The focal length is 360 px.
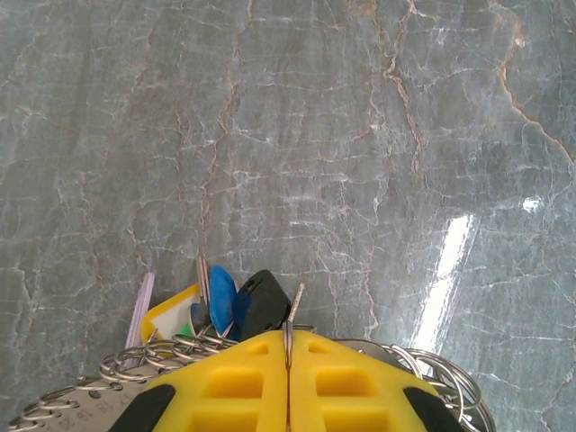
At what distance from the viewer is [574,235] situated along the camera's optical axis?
0.185m

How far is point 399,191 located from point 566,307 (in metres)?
0.101

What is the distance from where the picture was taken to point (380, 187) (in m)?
0.190

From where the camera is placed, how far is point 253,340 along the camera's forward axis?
0.083 metres

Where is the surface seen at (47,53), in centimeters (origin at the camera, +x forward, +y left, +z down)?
(20.5, 13.8, -9.6)

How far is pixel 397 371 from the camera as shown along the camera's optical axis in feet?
0.228

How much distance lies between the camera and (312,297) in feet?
0.582

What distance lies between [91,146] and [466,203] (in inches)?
8.12

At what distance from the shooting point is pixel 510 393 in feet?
0.553

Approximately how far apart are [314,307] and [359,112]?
0.109 m

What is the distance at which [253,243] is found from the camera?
0.183 m

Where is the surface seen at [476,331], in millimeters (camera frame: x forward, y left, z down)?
(174, -96, 57)

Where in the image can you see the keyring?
(130, 374)

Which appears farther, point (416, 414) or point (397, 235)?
point (397, 235)

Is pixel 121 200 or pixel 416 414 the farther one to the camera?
pixel 121 200

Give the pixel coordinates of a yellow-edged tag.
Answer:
[169, 312]

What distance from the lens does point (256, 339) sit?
8.4cm

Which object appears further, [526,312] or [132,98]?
[132,98]

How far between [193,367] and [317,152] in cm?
14.4
